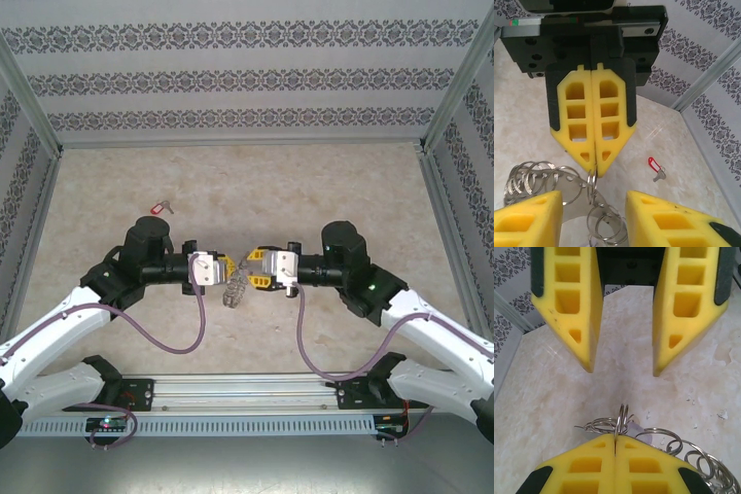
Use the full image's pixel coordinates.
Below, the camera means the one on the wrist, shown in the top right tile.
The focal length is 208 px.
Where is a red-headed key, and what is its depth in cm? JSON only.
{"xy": [652, 164], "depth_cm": 53.0}
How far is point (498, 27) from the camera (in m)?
0.627
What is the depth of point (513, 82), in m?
0.493
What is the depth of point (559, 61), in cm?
11.9
